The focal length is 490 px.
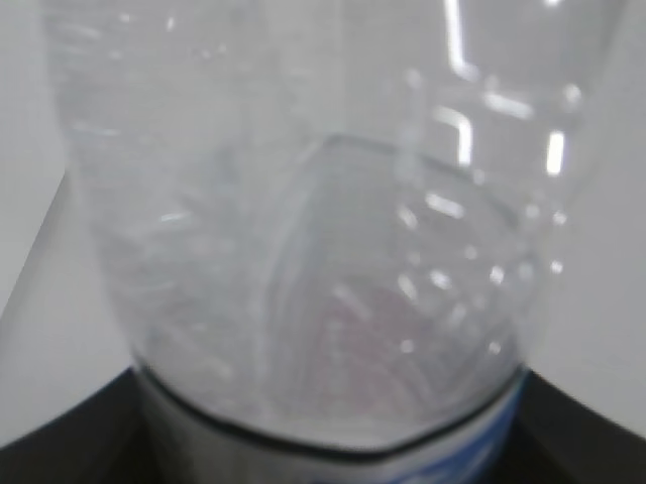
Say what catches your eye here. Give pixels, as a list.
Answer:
- transparent bottle wall [323,253]

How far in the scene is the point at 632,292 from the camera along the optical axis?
7.39 inches

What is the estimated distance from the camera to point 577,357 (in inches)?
7.24

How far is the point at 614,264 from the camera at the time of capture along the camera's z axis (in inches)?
7.71

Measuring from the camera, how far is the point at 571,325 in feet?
0.622

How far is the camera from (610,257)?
0.198m

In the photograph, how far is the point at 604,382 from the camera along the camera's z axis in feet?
0.578

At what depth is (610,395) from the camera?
0.173 meters

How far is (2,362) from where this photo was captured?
0.174m
